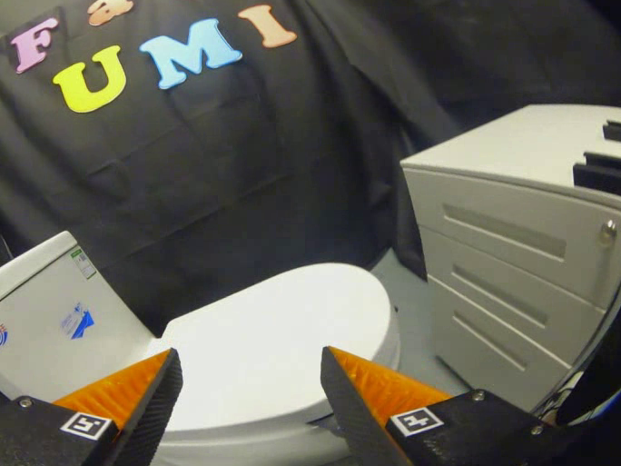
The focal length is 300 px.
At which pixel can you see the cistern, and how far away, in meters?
[29,326], 0.231 meters

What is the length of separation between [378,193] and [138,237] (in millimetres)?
935

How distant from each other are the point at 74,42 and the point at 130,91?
1.735 feet

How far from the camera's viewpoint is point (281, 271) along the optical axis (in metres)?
1.117

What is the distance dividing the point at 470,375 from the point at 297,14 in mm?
1516

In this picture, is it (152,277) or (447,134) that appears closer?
(447,134)

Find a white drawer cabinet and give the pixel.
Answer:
(519,254)

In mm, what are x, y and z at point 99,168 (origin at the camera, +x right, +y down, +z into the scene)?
(-760, -276, 866)

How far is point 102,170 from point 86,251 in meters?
0.359

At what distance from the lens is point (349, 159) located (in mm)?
1114

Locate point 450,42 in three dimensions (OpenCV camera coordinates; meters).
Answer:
(0.452, -0.622, 0.622)

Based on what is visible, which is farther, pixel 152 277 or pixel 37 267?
pixel 152 277

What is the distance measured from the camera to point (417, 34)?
694 millimetres

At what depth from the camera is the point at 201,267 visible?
102.3cm

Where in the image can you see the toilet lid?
(270, 336)

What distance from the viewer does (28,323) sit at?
231mm

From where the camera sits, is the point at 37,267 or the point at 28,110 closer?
the point at 37,267

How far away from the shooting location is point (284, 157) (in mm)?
1038

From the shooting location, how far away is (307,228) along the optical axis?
111.1 centimetres

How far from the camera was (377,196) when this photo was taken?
3.837ft
